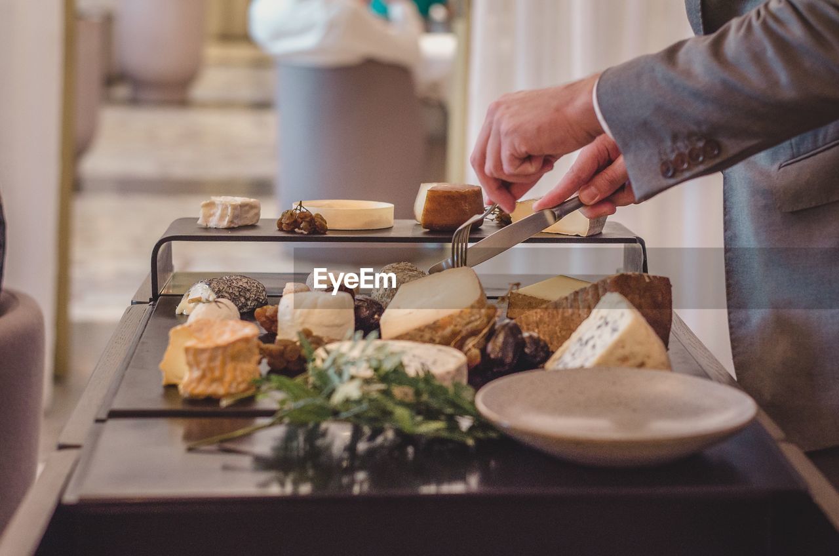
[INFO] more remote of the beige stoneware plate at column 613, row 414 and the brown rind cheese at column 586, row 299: The brown rind cheese.
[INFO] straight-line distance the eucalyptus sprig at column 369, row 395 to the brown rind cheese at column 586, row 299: 0.29 m.
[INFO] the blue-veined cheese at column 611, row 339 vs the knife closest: The blue-veined cheese.
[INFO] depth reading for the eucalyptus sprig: 1.02 m.
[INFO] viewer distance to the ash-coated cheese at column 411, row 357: 1.10 m.
